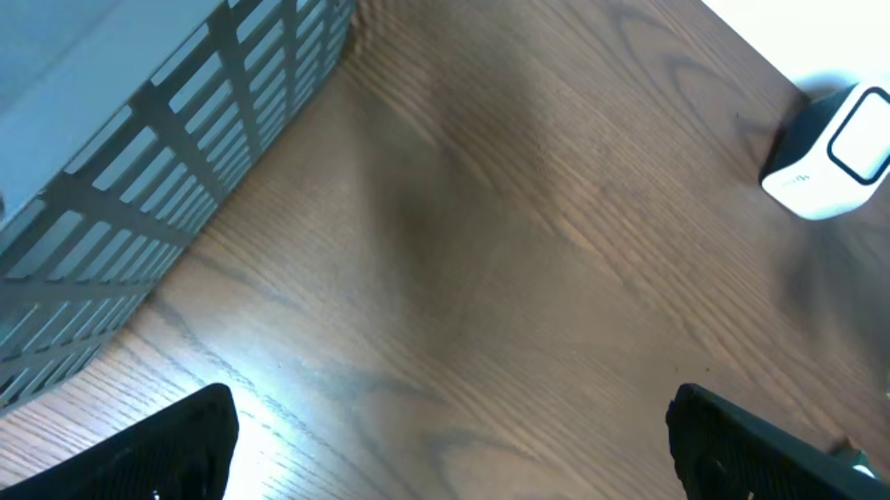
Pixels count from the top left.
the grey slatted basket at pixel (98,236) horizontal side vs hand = left
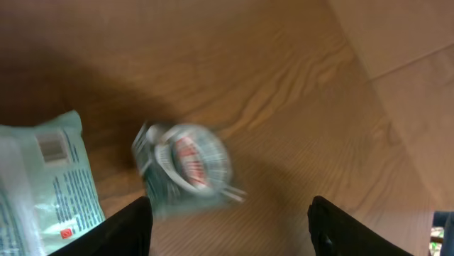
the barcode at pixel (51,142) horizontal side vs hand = left
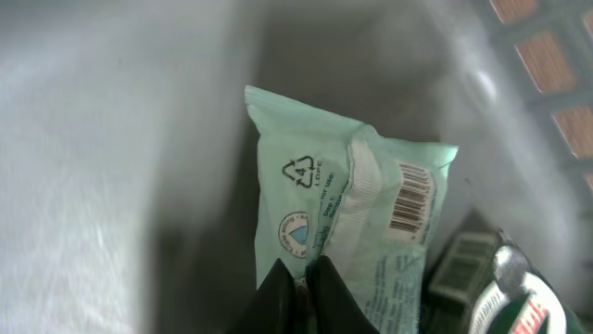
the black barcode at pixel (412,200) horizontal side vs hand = right
